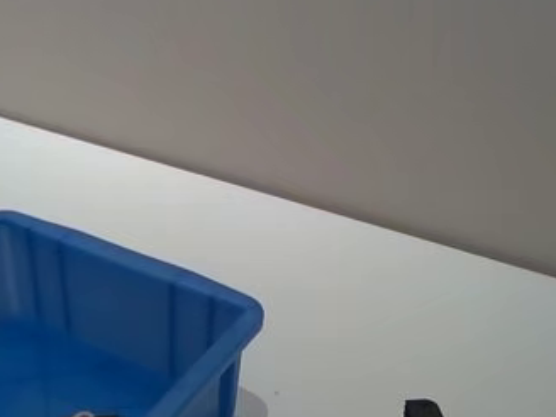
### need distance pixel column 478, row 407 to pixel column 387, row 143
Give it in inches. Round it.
9 inches

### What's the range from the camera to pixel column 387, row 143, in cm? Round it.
53 centimetres

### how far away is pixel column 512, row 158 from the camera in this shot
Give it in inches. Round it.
20 inches

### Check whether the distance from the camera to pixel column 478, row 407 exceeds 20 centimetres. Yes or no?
Yes

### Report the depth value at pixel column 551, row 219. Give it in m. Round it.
0.51 metres

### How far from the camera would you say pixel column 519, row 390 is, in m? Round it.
0.40 metres

